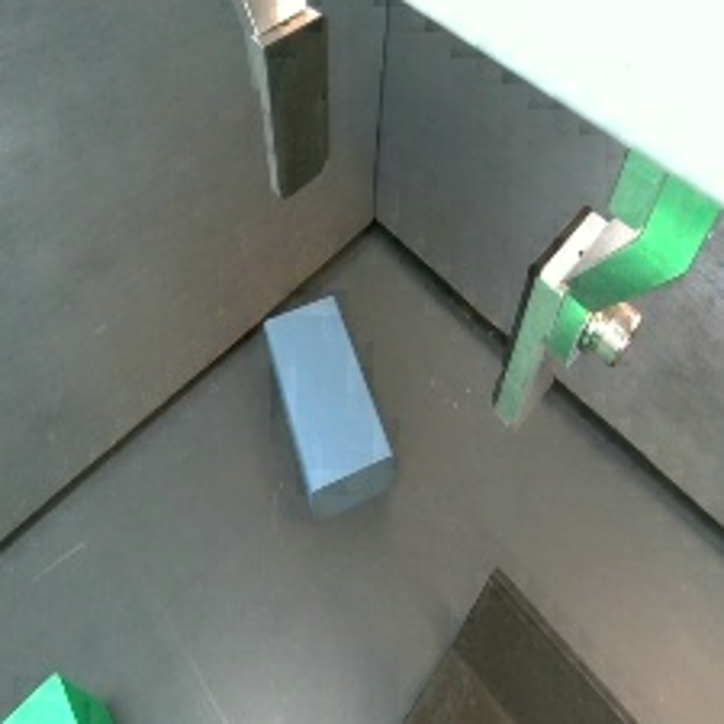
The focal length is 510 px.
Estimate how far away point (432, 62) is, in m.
0.383
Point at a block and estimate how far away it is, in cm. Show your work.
Pixel: (342, 448)
Opposite edges: (292, 420), (367, 392)
Apparent size = √((367 − 292)² + (420 − 392)²) = 80 px
Physical size ≈ 4.6 cm
Depth = focal length × physical size / apparent size = 510 × 4.6 / 80 = 29.3 cm
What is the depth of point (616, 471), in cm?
31.5
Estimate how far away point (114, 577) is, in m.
0.284
